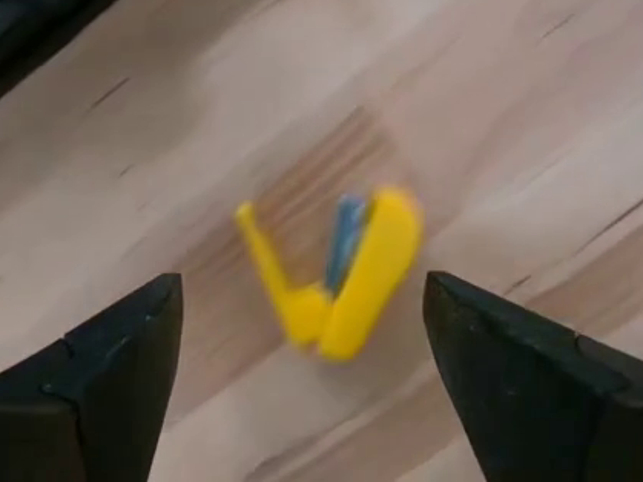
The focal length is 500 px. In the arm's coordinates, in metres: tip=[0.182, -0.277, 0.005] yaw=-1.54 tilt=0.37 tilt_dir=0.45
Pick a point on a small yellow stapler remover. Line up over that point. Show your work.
Small yellow stapler remover: pixel (335, 274)
Going straight down, the gripper lands at: (308, 287)
Offset right in the image ≈ 0.006 m
Offset up in the image ≈ 0.003 m
Image right, in the arm's axes = (cos(yaw), sin(yaw)) = (cos(-1.54), sin(-1.54)) = (0.031, -1.000)
Image up, in the arm's axes = (-sin(yaw), cos(yaw)) = (1.000, 0.031)
Move = offset right × image right + offset up × image up = 0.006 × (0.031, -1.000) + 0.003 × (1.000, 0.031) = (0.003, -0.006) m
New position = tip + move = (0.182, -0.277) + (0.003, -0.006) = (0.185, -0.283) m
Distance to move = √(0.003² + (-0.006)²) = 0.007 m
Lined up already (within 0.02 m)? 0.007 < 0.02, so yes
